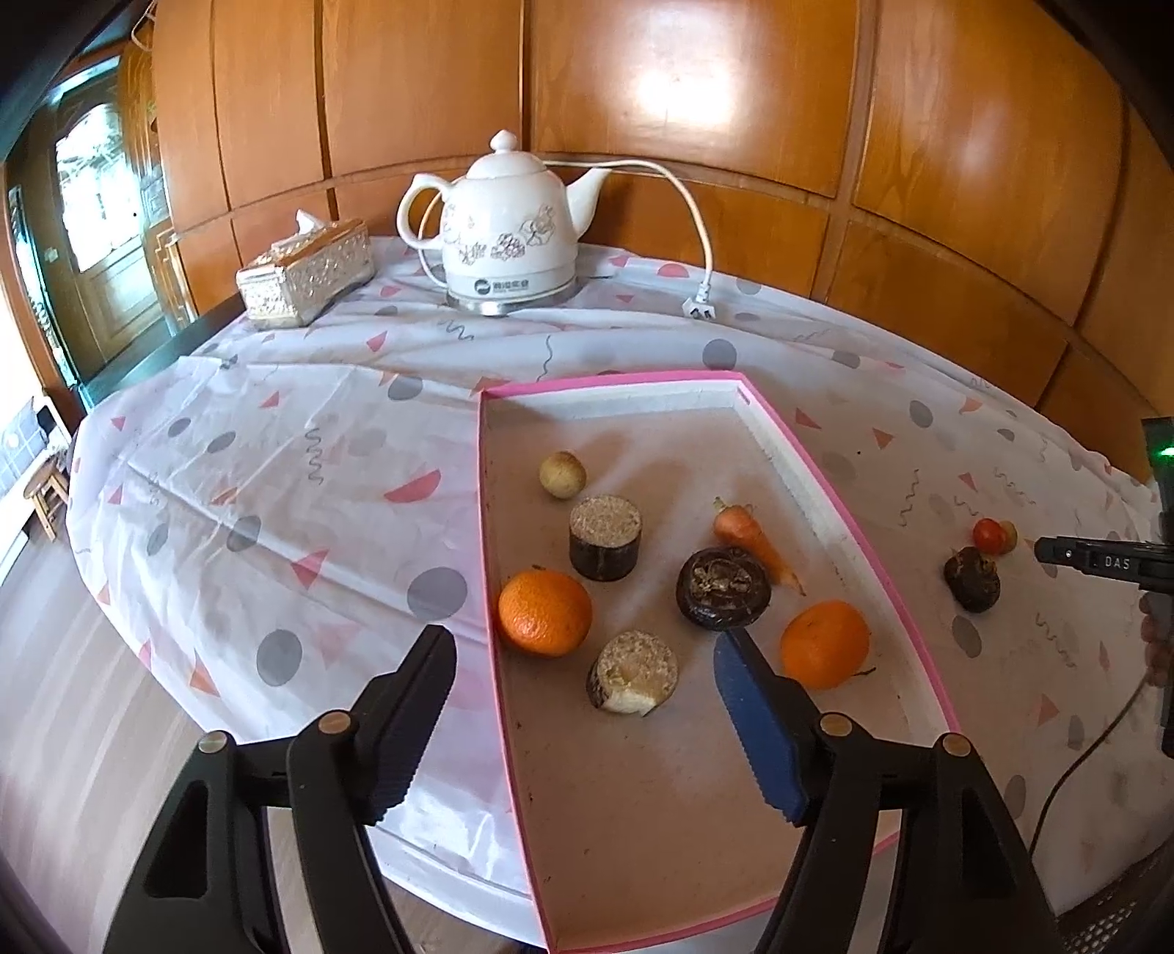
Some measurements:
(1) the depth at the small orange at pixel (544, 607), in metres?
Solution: Looks like 0.17 metres.
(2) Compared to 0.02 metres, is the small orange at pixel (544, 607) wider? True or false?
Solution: True
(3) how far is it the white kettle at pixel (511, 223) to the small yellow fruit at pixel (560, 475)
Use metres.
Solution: Close to 0.29 metres.
